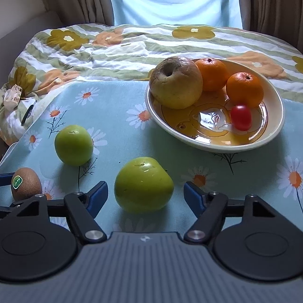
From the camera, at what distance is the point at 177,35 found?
842mm

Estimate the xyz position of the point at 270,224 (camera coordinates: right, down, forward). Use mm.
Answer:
(51, 32, 57)

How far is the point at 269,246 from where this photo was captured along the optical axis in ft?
0.145

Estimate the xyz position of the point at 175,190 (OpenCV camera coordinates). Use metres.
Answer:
(0.026, 0.042, 0.185)

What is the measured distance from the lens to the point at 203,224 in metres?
0.066

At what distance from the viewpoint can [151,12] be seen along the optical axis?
1151 millimetres

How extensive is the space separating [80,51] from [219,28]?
0.915 meters

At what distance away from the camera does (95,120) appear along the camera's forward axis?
27.0cm

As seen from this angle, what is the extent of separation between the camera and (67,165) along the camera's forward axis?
0.745 ft

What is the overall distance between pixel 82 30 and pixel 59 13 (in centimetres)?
44.5

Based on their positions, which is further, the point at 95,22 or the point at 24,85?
the point at 95,22

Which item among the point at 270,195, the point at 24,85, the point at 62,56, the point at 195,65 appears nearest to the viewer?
the point at 270,195

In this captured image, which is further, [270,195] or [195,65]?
[195,65]

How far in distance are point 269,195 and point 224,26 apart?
1.531 m

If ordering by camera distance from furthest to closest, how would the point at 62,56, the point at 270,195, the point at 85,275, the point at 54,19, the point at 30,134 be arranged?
the point at 54,19
the point at 62,56
the point at 30,134
the point at 270,195
the point at 85,275

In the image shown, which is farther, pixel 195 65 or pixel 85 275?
pixel 195 65

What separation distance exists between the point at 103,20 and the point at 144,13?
0.389 meters

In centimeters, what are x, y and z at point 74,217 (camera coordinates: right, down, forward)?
(-3.4, 3.0, 6.9)

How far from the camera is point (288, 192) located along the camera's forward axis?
15.4 cm

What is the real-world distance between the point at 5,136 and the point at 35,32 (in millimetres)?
927

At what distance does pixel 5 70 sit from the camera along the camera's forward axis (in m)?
0.768

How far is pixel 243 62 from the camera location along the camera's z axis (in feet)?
2.005

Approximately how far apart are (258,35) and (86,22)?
140.0 centimetres
